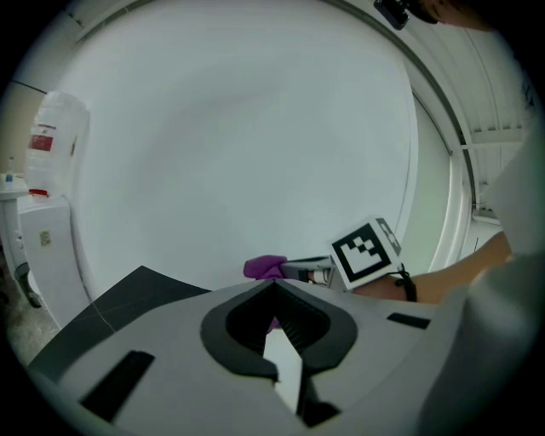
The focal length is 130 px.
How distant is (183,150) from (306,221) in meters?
0.396

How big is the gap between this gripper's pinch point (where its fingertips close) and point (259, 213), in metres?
0.241

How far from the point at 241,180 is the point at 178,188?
0.579 ft

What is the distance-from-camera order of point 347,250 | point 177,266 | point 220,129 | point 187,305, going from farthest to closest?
point 177,266 → point 220,129 → point 347,250 → point 187,305

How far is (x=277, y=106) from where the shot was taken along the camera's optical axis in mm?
292

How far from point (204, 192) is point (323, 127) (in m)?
0.381

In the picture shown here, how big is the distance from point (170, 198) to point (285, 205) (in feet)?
1.052

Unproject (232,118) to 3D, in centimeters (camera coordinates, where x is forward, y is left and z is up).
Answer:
(28.4, 11.0, 26.4)

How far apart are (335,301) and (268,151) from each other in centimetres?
33.8

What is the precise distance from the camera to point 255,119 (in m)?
0.293

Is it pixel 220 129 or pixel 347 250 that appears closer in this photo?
pixel 347 250

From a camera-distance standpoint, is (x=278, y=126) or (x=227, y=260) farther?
(x=227, y=260)

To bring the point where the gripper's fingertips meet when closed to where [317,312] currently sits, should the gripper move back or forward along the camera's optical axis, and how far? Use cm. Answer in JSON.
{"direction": "back", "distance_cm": 5.2}

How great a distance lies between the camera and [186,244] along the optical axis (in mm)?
326

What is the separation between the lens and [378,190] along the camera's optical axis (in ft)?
1.258

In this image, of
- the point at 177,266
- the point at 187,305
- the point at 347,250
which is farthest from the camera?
the point at 177,266

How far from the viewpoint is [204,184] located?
0.306m

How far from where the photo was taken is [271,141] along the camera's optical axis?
0.309 metres

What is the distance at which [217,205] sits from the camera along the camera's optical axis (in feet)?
1.050

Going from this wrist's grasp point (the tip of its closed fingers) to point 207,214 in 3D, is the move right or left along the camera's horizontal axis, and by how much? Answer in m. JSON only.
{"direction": "left", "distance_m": 0.183}

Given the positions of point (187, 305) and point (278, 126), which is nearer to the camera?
point (187, 305)

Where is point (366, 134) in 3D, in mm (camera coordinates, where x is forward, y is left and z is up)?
(340, -322, 287)

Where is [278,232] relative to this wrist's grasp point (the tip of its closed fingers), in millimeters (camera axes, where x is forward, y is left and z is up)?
(245, -8, 14)

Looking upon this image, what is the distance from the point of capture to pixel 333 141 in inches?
12.97

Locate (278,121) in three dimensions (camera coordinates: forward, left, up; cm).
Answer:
(30.1, -1.5, 26.2)

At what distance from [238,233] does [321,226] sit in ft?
0.788

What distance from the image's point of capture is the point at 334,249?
0.142 metres
